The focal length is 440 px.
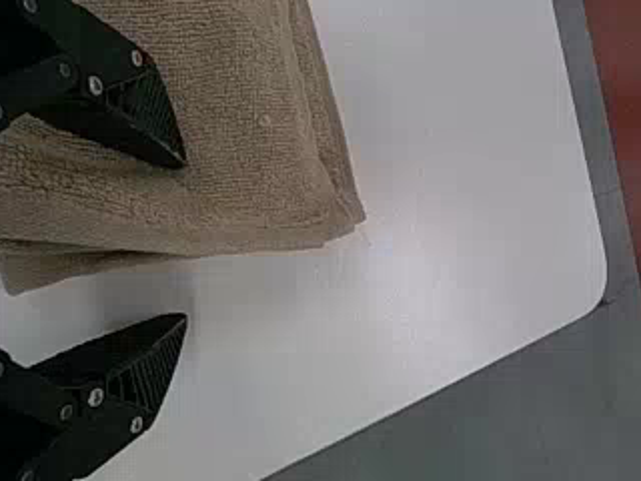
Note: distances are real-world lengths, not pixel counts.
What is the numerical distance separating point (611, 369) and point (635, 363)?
176 mm

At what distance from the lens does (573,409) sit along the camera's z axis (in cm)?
153.6

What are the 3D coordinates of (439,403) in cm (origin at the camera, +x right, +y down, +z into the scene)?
(35.4, 48.5, 127.3)

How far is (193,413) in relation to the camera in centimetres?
20.4

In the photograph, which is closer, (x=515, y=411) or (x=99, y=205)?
(x=99, y=205)

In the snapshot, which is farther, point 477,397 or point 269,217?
point 477,397

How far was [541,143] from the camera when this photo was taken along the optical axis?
32.4 centimetres

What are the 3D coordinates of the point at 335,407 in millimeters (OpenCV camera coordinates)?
(8, 90, 235)

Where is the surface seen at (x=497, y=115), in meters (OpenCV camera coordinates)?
(0.127, -0.090, 0.305)

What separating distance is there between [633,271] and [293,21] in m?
2.06

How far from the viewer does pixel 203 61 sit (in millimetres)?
191

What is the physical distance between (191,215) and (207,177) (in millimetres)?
19

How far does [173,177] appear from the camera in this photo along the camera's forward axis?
19.2 centimetres

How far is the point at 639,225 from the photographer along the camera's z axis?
181.2 cm

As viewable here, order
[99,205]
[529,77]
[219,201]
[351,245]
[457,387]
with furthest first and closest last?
[457,387], [529,77], [351,245], [219,201], [99,205]

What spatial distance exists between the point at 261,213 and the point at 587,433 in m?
1.85

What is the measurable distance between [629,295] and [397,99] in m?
1.96

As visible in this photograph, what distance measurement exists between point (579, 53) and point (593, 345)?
117.7cm

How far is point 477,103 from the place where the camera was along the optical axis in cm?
29.7

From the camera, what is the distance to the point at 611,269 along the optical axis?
1700mm

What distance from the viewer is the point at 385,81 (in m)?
0.26

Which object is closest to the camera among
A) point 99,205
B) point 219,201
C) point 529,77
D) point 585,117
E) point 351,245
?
point 99,205

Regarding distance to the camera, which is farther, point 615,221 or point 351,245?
point 615,221
